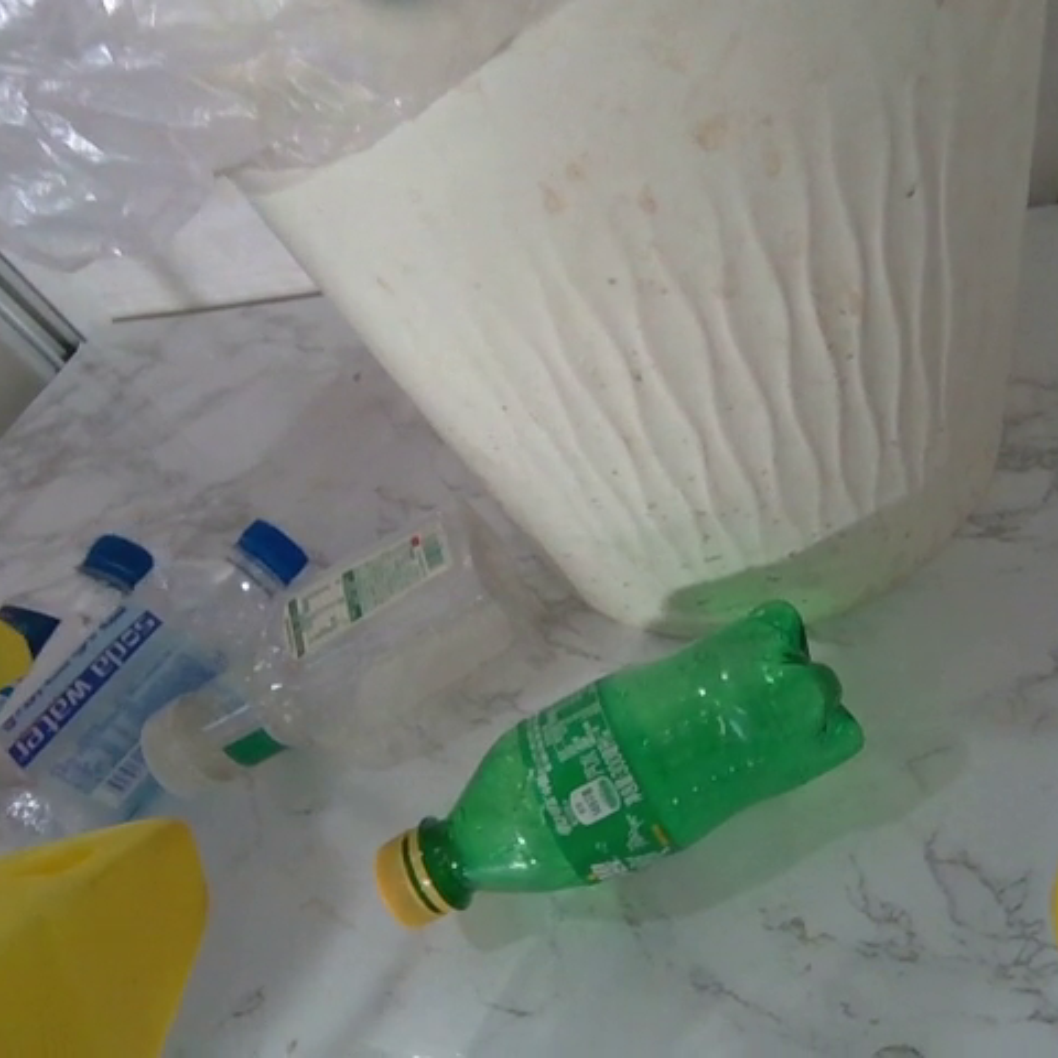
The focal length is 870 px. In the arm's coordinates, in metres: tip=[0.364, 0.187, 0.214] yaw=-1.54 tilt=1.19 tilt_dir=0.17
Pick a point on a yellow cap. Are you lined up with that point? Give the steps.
Yellow cap: pixel (411, 893)
Spot straight below the gripper: below the picture
Error right in the picture ≈ -0.126 m
Error up in the picture ≈ 0.064 m
Picture right, in the arm's axes = (cos(yaw), sin(yaw)) = (cos(-1.54), sin(-1.54)) = (0.031, -1.000)
Picture up, in the arm's axes = (-sin(yaw), cos(yaw)) = (1.000, 0.031)
Move = error right × picture right + error up × picture up = -0.126 × (0.031, -1.000) + 0.064 × (1.000, 0.031) = (0.060, 0.128) m
New position = tip + move = (0.364, 0.187) + (0.060, 0.128) = (0.424, 0.315) m
Length of the move = √(0.060² + 0.128²) = 0.141 m
Lined up (within 0.02 m)? 0.141 ≥ 0.02, so no
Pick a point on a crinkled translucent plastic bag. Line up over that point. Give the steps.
Crinkled translucent plastic bag: pixel (82, 122)
Spot straight below the gripper: below the picture
Error right in the picture ≈ -0.079 m
Error up in the picture ≈ 0.117 m
Picture right, in the arm's axes = (cos(yaw), sin(yaw)) = (cos(-1.54), sin(-1.54)) = (0.031, -1.000)
Picture up, in the arm's axes = (-sin(yaw), cos(yaw)) = (1.000, 0.031)
Move = error right × picture right + error up × picture up = -0.079 × (0.031, -1.000) + 0.117 × (1.000, 0.031) = (0.115, 0.083) m
New position = tip + move = (0.364, 0.187) + (0.115, 0.083) = (0.479, 0.270) m
Length of the move = √(0.115² + 0.083²) = 0.142 m
Lined up to begin with (within 0.02 m)? 0.142 ≥ 0.02, so no
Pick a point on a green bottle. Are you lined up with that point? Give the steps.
Green bottle: pixel (635, 765)
Spot straight below the gripper: below the picture
Error right in the picture ≈ -0.044 m
Error up in the picture ≈ 0.085 m
Picture right, in the arm's axes = (cos(yaw), sin(yaw)) = (cos(-1.54), sin(-1.54)) = (0.031, -1.000)
Picture up, in the arm's axes = (-sin(yaw), cos(yaw)) = (1.000, 0.031)
Move = error right × picture right + error up × picture up = -0.044 × (0.031, -1.000) + 0.085 × (1.000, 0.031) = (0.084, 0.047) m
New position = tip + move = (0.364, 0.187) + (0.084, 0.047) = (0.448, 0.234) m
Length of the move = √(0.084² + 0.047²) = 0.096 m
Lined up (within 0.02 m)? 0.096 ≥ 0.02, so no
